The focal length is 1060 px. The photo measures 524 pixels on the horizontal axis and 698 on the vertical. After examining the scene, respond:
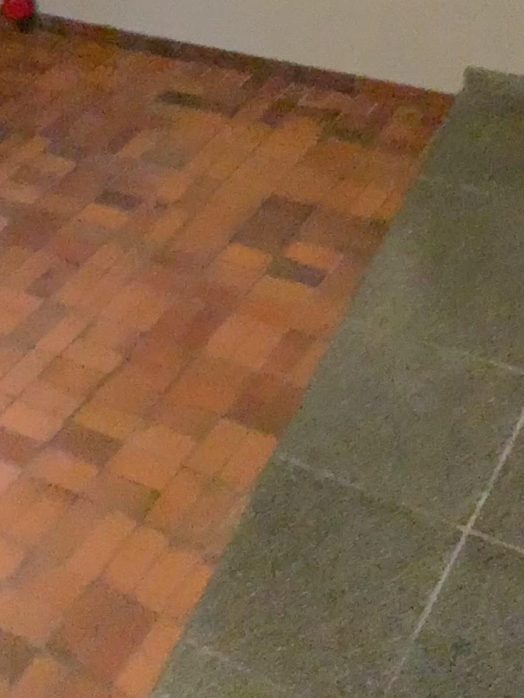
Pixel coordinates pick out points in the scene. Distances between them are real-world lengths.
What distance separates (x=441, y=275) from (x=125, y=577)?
1271mm

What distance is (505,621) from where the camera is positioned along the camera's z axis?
2333 mm

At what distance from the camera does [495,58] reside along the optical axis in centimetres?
386

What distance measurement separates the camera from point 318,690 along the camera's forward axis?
225 cm

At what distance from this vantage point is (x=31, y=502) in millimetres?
2876

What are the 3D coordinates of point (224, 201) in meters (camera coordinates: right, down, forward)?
(-0.14, -0.54, 3.81)

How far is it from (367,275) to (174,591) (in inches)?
44.3

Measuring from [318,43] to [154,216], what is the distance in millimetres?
1069

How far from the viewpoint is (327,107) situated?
420cm

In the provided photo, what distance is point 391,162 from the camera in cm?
393

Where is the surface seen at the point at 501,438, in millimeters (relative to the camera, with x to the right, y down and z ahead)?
(597, 222, 2687)

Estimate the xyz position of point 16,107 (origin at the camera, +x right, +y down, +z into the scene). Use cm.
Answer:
(-105, -103, 444)

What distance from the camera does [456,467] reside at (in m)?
2.63

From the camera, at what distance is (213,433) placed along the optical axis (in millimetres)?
3002

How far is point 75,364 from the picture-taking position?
326cm
